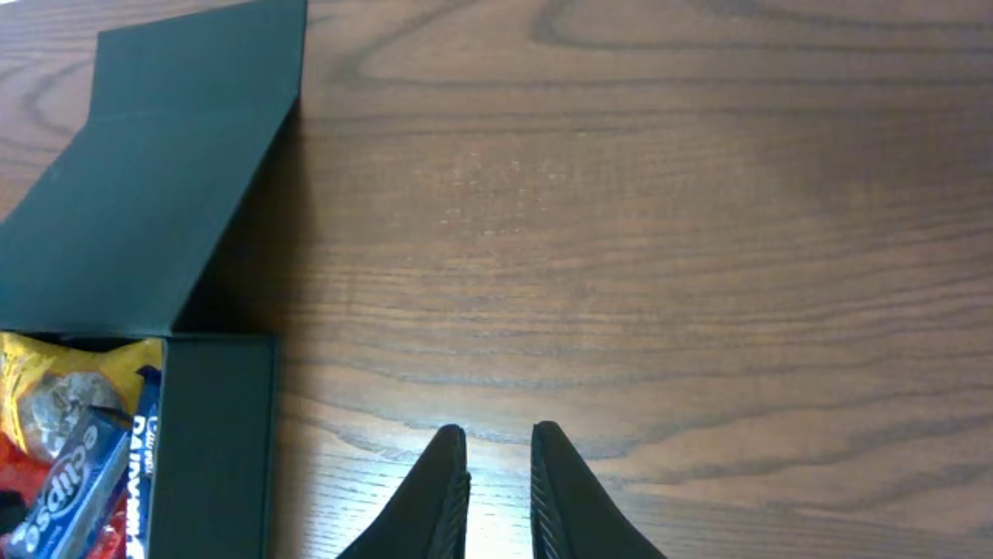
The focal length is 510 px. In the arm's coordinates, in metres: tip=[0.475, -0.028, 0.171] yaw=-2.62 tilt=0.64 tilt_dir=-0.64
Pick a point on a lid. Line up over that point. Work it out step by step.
Lid: at (112, 232)
Spot straight below the gripper: (589, 393)
Gap right in the image ≈ -0.282 m
Gap up in the image ≈ 0.092 m
Image right, in the arm's axes = (cos(yaw), sin(yaw)) = (cos(-2.62), sin(-2.62)) = (-0.867, -0.498)
Image up, in the arm's axes = (-sin(yaw), cos(yaw)) = (0.498, -0.867)
Move = gap right × image right + gap up × image up = -0.282 × (-0.867, -0.498) + 0.092 × (0.498, -0.867) = (0.290, 0.061) m
New position = tip + move = (0.475, -0.028) + (0.290, 0.061) = (0.765, 0.033) m
Length of the move = √(0.290² + 0.061²) = 0.296 m
Already lined up (within 0.02 m)? 0.296 ≥ 0.02, so no
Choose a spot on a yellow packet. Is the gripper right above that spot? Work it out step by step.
Yellow packet: at (59, 379)
Spot straight below the gripper: (589, 393)
Gap right in the image ≈ -0.307 m
Gap up in the image ≈ 0.002 m
Image right, in the arm's axes = (cos(yaw), sin(yaw)) = (cos(-2.62), sin(-2.62)) = (-0.867, -0.498)
Image up, in the arm's axes = (-sin(yaw), cos(yaw)) = (0.498, -0.867)
Move = gap right × image right + gap up × image up = -0.307 × (-0.867, -0.498) + 0.002 × (0.498, -0.867) = (0.267, 0.151) m
New position = tip + move = (0.475, -0.028) + (0.267, 0.151) = (0.742, 0.123) m
Length of the move = √(0.267² + 0.151²) = 0.307 m
Lined up (within 0.02 m)? 0.307 ≥ 0.02, so no
